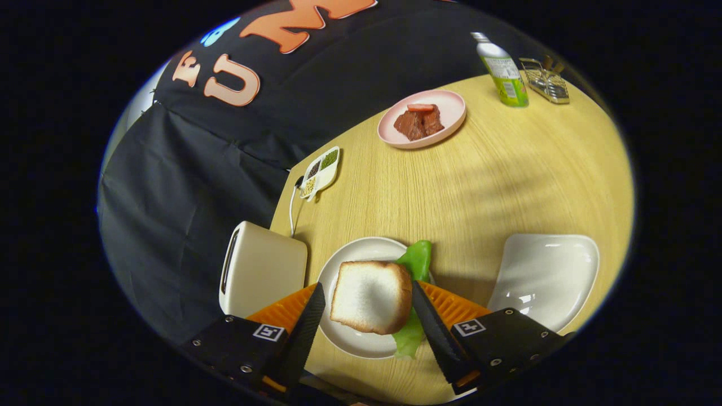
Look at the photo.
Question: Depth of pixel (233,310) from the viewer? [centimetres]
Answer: 19.6

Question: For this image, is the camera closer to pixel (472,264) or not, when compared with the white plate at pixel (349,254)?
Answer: Yep

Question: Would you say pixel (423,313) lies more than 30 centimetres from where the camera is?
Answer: Nope

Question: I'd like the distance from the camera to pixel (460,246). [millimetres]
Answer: 198

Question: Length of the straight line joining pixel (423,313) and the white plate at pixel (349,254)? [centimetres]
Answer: 18.8

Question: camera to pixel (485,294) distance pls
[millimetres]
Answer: 150

